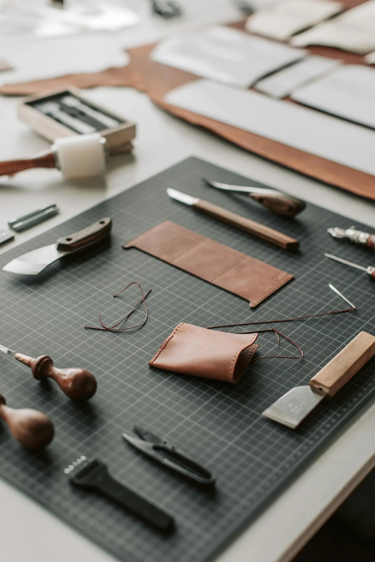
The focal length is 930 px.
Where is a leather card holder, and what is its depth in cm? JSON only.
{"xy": [206, 353], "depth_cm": 94.5}
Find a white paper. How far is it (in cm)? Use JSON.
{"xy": [225, 55], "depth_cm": 156.0}
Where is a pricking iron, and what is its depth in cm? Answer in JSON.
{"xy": [116, 491], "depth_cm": 83.4}
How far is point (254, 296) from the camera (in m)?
1.042
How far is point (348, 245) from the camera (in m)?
1.135
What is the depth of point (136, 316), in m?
1.012
